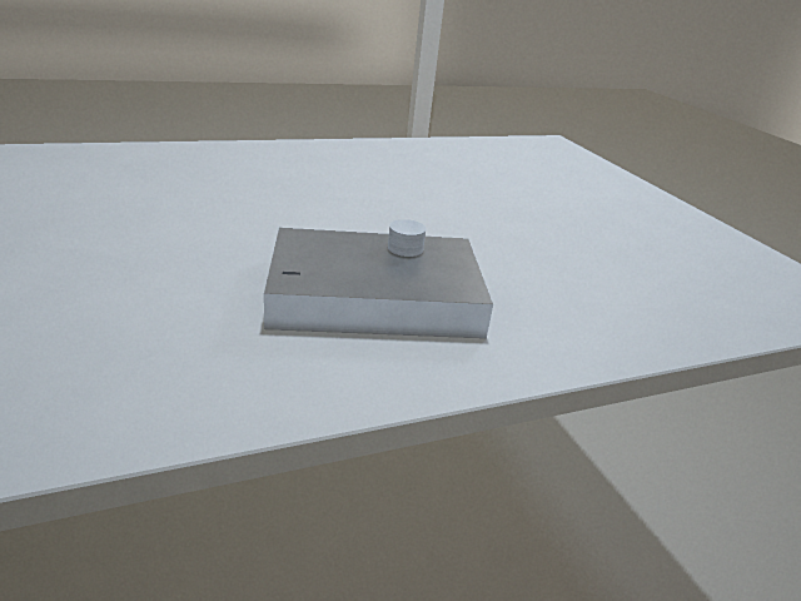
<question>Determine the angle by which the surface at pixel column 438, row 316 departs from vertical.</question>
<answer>approx. 0°</answer>
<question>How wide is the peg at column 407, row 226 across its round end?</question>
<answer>approx. 4.0 centimeters</answer>
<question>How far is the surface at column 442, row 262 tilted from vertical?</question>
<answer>approx. 90°</answer>
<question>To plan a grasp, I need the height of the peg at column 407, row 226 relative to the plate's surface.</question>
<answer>approx. 2.6 centimeters</answer>
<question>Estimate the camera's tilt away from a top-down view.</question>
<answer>approx. 59°</answer>
